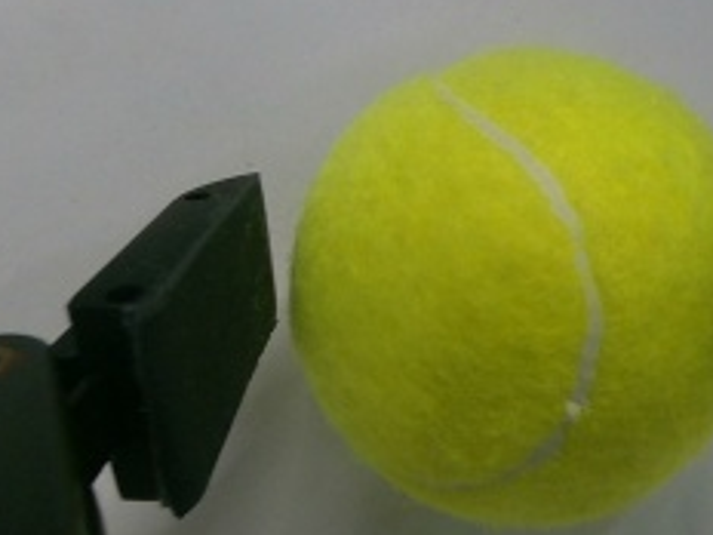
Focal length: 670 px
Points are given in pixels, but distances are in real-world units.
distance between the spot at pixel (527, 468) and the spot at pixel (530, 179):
0.031 meters
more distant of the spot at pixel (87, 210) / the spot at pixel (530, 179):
the spot at pixel (87, 210)
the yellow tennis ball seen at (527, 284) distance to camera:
0.065 meters
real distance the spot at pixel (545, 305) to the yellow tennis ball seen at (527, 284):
0.003 meters
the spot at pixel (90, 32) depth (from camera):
0.144 meters
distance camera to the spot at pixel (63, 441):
0.066 meters
